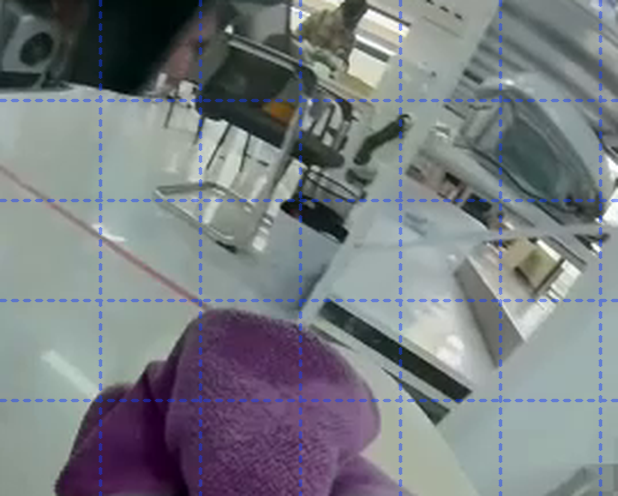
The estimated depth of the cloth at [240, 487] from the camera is 7 cm.
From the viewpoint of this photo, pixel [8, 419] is 38 cm away.
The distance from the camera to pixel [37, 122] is 147 cm.
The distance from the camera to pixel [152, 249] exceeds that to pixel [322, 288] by 14 cm.
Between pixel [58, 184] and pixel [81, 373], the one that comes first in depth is pixel [81, 373].
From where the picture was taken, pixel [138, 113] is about 245 cm away.
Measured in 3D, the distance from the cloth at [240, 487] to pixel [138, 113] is 291 cm.
